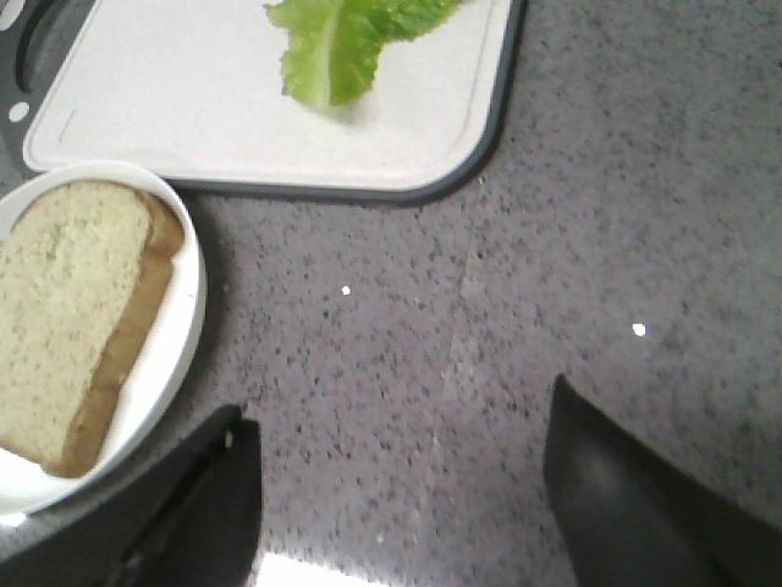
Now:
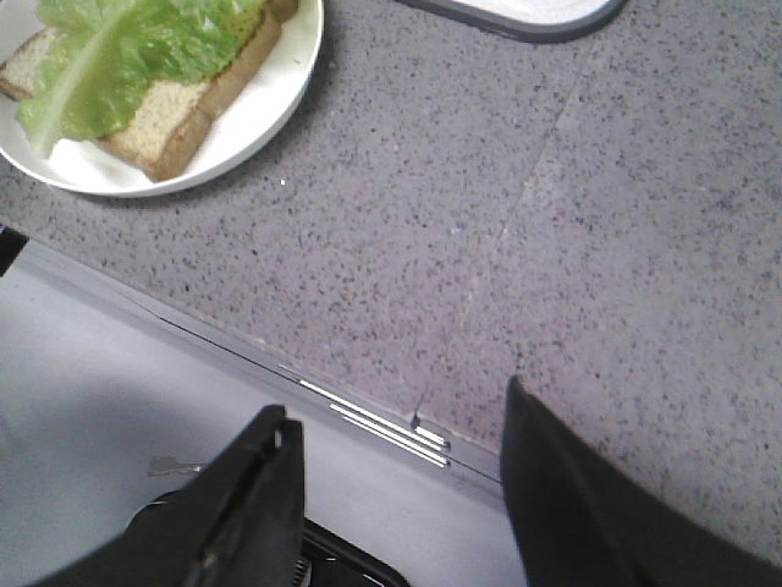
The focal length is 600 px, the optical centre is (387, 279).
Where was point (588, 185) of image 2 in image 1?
[511, 359]
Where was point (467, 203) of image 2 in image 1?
[387, 415]
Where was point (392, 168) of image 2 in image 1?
[304, 391]
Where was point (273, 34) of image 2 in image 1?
[162, 276]
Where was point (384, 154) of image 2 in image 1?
[293, 377]
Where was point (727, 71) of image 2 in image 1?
[628, 178]
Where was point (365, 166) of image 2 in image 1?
[276, 398]
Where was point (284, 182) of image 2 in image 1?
hidden
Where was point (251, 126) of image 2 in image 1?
[154, 385]
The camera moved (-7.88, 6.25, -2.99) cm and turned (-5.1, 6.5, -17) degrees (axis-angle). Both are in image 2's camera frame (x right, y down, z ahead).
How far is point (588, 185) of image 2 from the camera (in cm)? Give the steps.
Match in image 1: (511, 359)
Lens distortion: small
Without the rotation = (511, 359) rotated by (5.1, -6.5, 17) degrees = (421, 327)
Disparity in x = 421 - 588 = -167 px
Pixels from centre = 421 - 387 = 34 px
Depth = (focal length · move right - pixels from centre · move ahead) / disparity = (600 · (-7.88) - 34 · (-2.99)) / (-167) = (-4728 - (-101.66)) / (-167) = -4626.34 / (-167) = 27.7 cm
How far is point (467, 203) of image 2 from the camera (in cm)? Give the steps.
Match in image 1: (387, 415)
Lens distortion: small
Without the rotation = (387, 415) rotated by (5.1, -6.5, 17) degrees = (288, 346)
Disparity in x = 288 - 467 = -179 px
Pixels from centre = 288 - 387 = -99 px
Depth = (focal length · move right - pixels from centre · move ahead) / disparity = (600 · (-7.88) - (-99) · (-2.99)) / (-179) = (-4728 - 296.01) / (-179) = -5024.01 / (-179) = 28.1 cm
